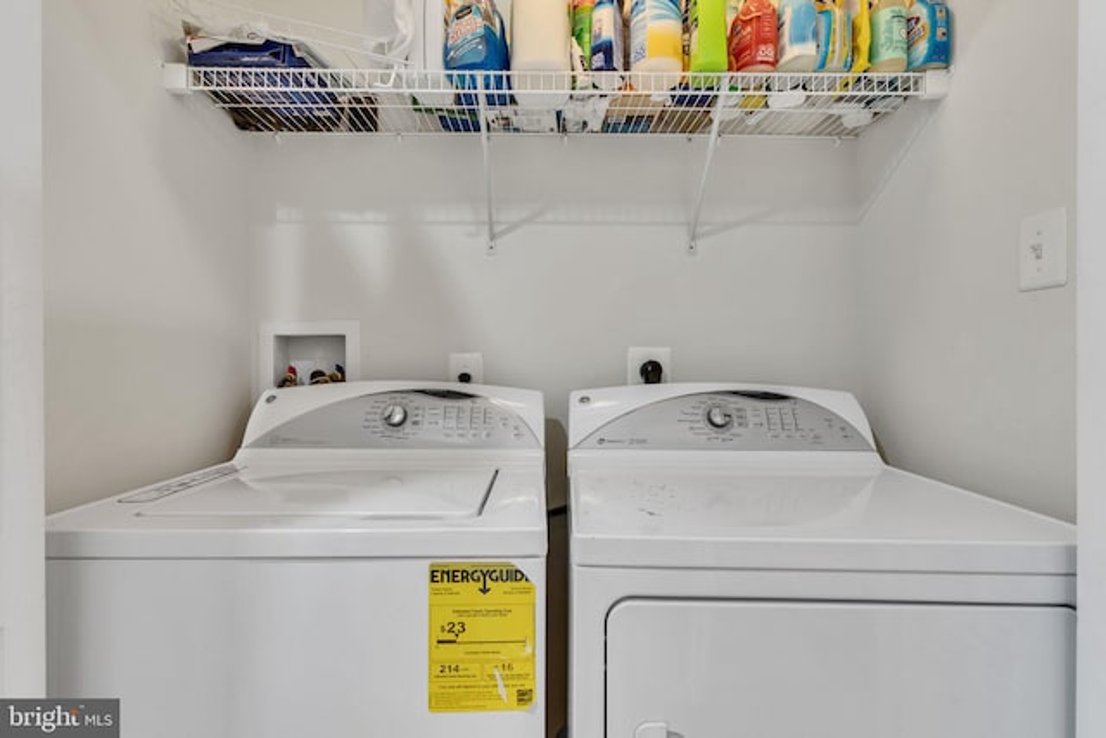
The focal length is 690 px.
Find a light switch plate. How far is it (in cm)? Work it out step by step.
Location: (1044, 251)
Edges: (1037, 289), (1049, 211)
Size in pixels = √((1049 - 1037)² + (289 - 211)²) = 79 px
Actual size ≈ 11.4 cm
Depth = focal length × actual size / size in pixels = 690 × 11.4 / 79 = 99.6 cm
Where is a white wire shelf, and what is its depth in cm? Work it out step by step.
Location: (553, 99)
Edges: (166, 85), (940, 92)
Size in pixels = √((940 - 166)² + (92 - 85)²) = 774 px
Actual size ≈ 146.3 cm
Depth = focal length × actual size / size in pixels = 690 × 146.3 / 774 = 130.4 cm
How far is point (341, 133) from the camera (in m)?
1.500
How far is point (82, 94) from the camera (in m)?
1.012
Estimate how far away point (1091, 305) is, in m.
0.774
